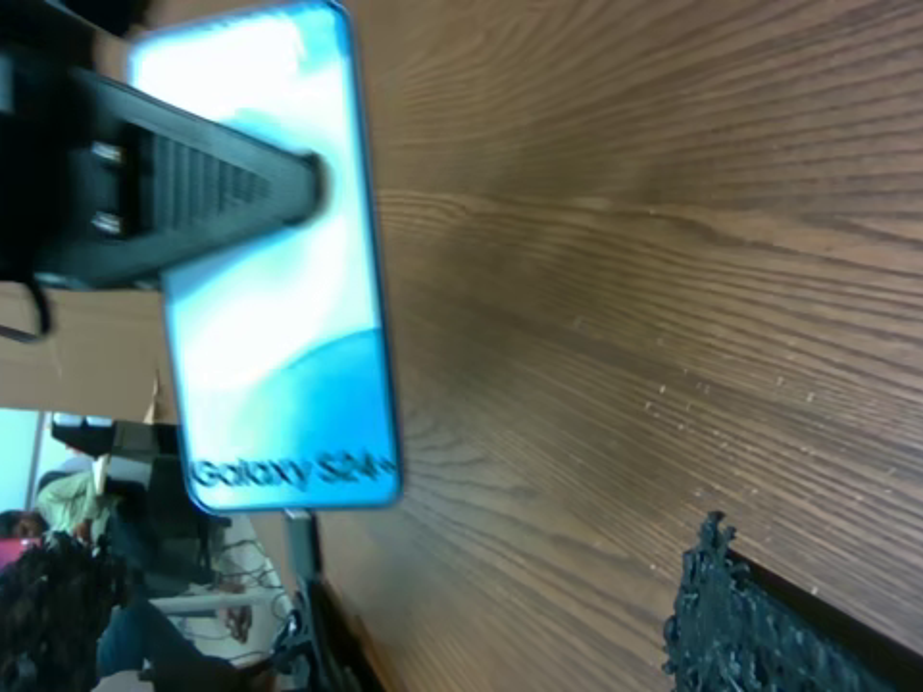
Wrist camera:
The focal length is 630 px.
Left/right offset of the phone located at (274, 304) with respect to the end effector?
Left: 40 mm.
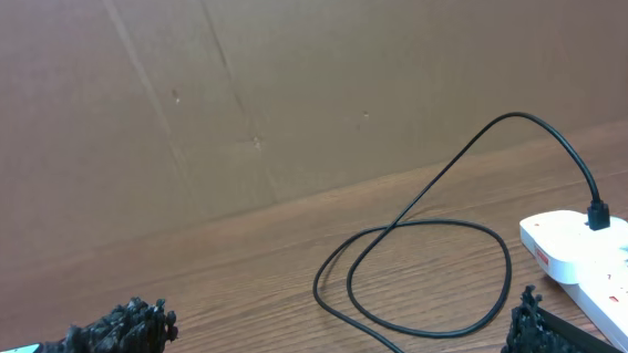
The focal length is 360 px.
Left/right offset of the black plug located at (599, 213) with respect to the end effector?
Right: 227 mm.
